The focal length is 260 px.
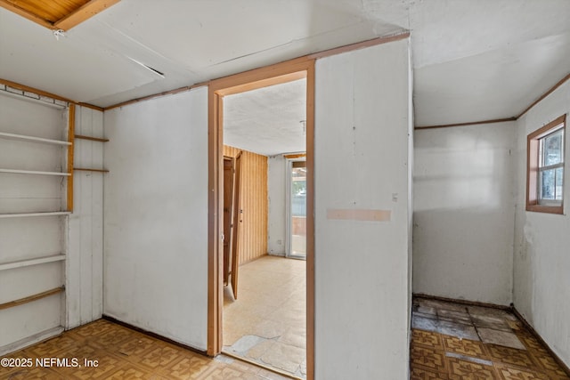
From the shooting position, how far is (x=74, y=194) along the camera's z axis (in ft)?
9.39

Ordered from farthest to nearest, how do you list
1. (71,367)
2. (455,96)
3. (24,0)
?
(455,96)
(71,367)
(24,0)

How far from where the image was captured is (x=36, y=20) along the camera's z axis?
1.54 m

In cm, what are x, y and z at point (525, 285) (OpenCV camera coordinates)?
(278, 110, 303)

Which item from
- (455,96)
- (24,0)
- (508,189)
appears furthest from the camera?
(508,189)

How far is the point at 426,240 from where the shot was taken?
381 cm

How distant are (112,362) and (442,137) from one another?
4618 millimetres

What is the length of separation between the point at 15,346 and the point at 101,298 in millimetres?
741

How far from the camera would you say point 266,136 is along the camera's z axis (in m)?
4.38

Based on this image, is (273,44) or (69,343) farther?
(69,343)

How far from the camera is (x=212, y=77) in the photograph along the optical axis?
2307 mm

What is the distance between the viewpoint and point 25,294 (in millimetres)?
2553

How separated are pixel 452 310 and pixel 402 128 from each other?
299 cm

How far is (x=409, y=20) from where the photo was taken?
1.50m

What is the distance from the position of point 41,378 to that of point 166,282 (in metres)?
1.09

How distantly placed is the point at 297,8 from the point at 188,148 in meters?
1.56

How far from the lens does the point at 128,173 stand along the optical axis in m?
2.88

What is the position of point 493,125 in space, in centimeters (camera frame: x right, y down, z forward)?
(280, -87, 350)

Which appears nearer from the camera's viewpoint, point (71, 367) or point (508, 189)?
point (71, 367)

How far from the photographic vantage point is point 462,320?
10.2 feet

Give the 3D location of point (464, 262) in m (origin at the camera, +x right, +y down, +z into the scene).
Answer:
(2.48, 1.00, 3.61)

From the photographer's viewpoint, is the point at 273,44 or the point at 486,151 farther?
the point at 486,151

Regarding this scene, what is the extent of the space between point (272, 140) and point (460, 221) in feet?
10.3
